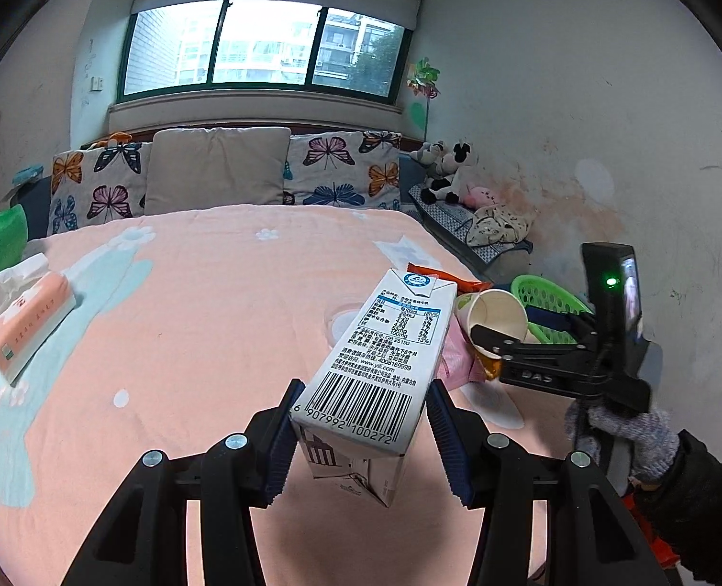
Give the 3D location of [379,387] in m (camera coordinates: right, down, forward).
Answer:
(0.006, 0.033, 0.098)

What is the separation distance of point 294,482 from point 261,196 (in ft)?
3.588

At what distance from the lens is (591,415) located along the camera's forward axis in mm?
154

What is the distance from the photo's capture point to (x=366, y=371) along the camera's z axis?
103 millimetres

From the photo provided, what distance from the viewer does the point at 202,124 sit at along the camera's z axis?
4.451 ft

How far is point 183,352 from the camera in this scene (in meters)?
0.246

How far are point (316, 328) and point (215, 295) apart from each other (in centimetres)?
13.4

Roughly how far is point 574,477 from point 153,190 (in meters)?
1.286

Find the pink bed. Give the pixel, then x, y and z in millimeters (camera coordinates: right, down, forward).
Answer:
[197,321], at (-176, 29, 282)

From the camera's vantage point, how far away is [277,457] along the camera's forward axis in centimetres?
7.3

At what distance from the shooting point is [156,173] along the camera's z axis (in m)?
0.877

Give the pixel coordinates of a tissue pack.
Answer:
(27, 321)

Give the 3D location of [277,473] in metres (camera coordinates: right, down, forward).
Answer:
(-0.024, 0.051, 0.071)

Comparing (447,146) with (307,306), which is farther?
(447,146)

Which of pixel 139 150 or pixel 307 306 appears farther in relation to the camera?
pixel 139 150

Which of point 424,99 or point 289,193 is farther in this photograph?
point 424,99

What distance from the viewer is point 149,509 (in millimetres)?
40

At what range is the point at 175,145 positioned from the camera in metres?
0.878

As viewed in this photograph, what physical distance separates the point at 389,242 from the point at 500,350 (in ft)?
1.168
